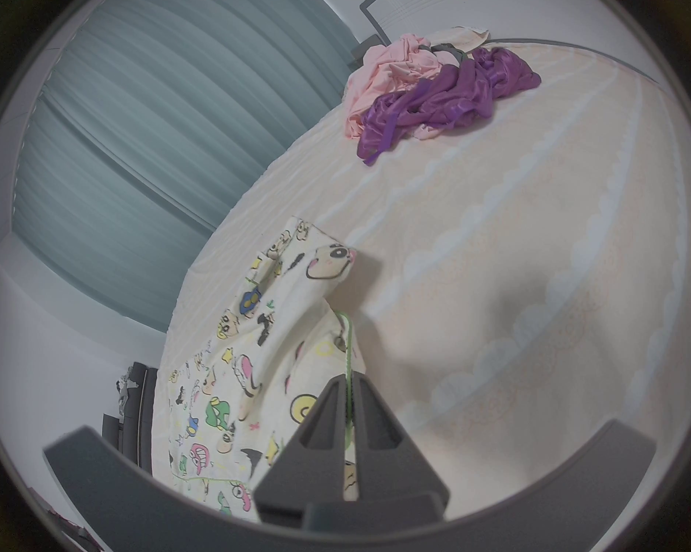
By my estimate, the spot at pixel (451,134) is 7.0 inches from the camera.
The estimated depth of the spot at pixel (499,340) from the camera is 3.2 inches.
The z-distance from the camera to the spot at pixel (510,221) is 4.1 inches.
The camera depth at the spot at pixel (268,214) is 16.3 inches.
From the camera's viewpoint, the closer of the spot at pixel (488,302) and the spot at pixel (310,282) is the spot at pixel (488,302).
From the lens, the spot at pixel (355,160) is about 11.0 inches away.
